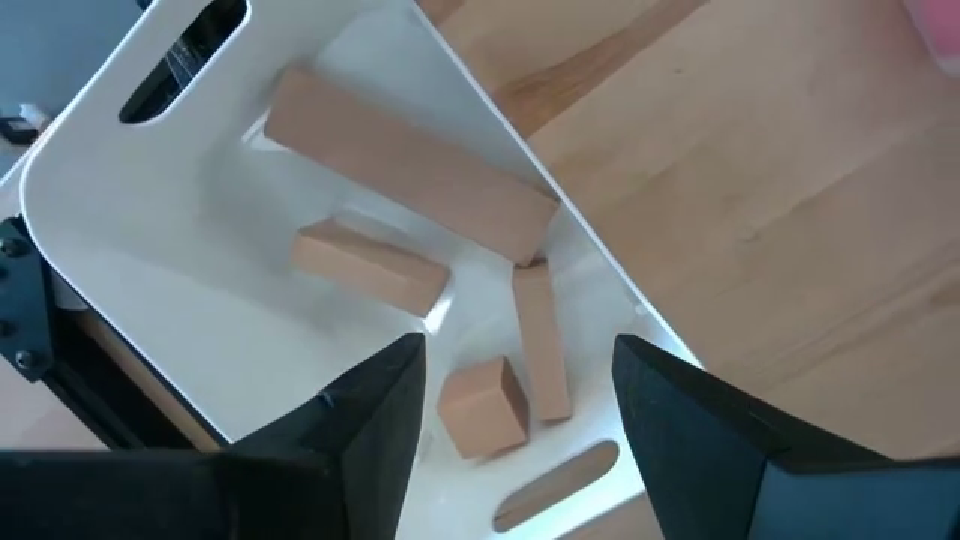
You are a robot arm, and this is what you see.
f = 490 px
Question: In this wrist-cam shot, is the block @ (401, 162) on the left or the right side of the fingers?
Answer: left

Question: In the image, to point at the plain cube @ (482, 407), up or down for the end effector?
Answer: down

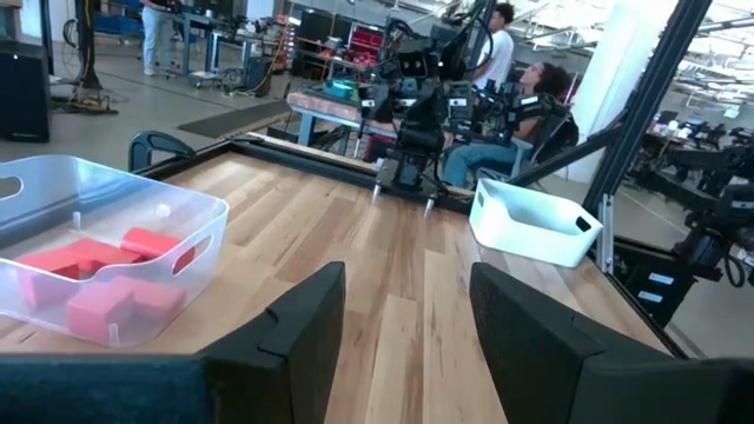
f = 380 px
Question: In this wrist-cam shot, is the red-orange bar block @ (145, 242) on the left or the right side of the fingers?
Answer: left

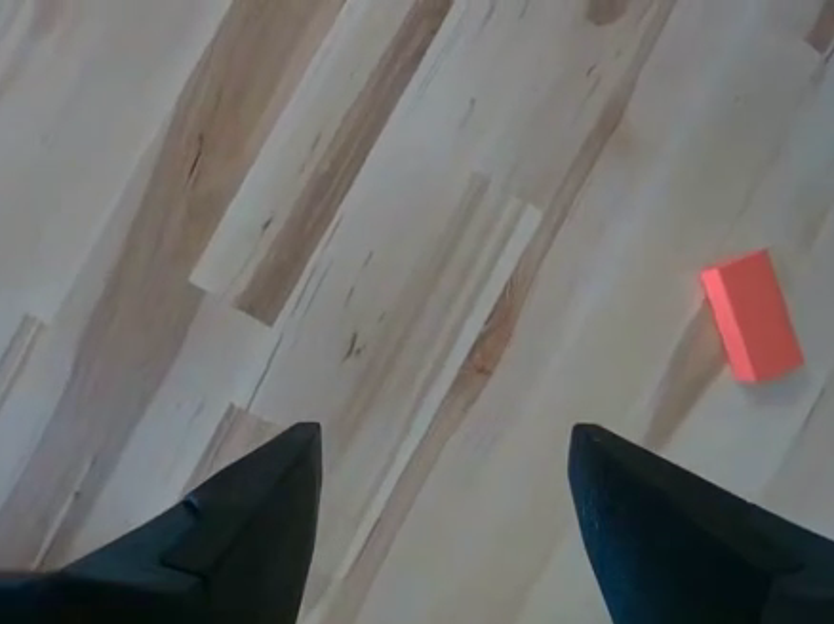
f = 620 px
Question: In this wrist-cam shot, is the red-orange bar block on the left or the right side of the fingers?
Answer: right

